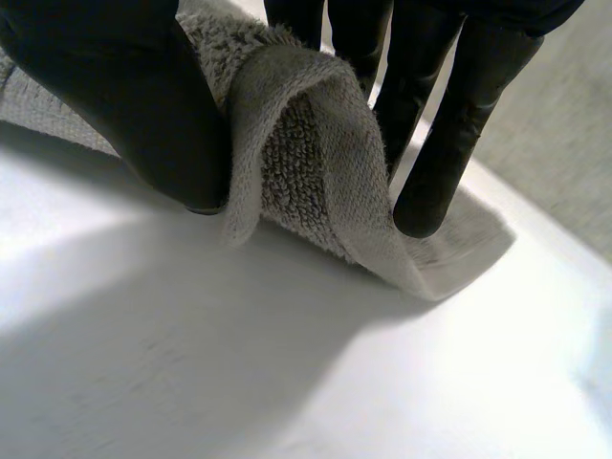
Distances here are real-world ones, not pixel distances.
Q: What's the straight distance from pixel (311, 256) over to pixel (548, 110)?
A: 496 millimetres
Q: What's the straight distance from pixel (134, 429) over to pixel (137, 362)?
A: 18 millimetres
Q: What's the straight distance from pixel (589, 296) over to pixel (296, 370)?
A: 350 millimetres
